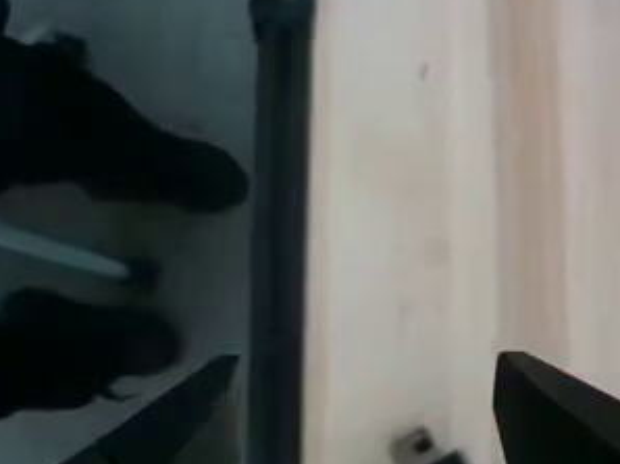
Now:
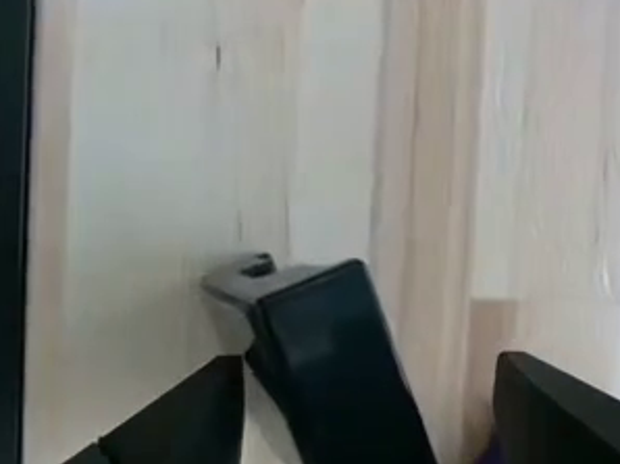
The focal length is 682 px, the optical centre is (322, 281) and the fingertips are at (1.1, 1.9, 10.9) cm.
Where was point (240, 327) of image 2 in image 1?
out of view
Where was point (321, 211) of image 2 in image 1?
[465, 411]
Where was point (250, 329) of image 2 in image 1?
out of view
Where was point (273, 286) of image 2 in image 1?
[427, 460]
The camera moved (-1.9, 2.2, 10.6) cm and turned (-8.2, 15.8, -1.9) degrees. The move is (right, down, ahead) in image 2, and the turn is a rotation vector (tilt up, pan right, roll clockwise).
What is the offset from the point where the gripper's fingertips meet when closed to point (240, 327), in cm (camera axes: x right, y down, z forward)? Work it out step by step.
Same point in image 1: out of view, so can't triangulate
Depth by eye: about 10.7 cm
Right of the camera = (x - centre x) * depth / focal length = (240 - 322) * 10.7 / 682 = -1.3 cm
Down from the camera = (y - centre y) * depth / focal length = (327 - 281) * 10.7 / 682 = 0.7 cm
Offset = (right, down, depth) - fingertips = (-1.3, 0.7, 10.7) - (1.1, 1.9, 10.9) = (-2.4, -1.2, -0.2) cm
Is that point where the fingertips would close? maybe
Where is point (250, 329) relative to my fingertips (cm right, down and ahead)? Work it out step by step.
Same point in image 1: out of view, so can't triangulate
Depth by eye: about 9.6 cm
Right of the camera = (x - centre x) * depth / focal length = (250 - 322) * 9.6 / 682 = -1.0 cm
Down from the camera = (y - centre y) * depth / focal length = (329 - 281) * 9.6 / 682 = 0.7 cm
Offset = (right, down, depth) - fingertips = (-1.0, 0.7, 9.6) - (1.1, 1.9, 10.9) = (-2.1, -1.2, -1.3) cm
Is that point where the fingertips would close? maybe
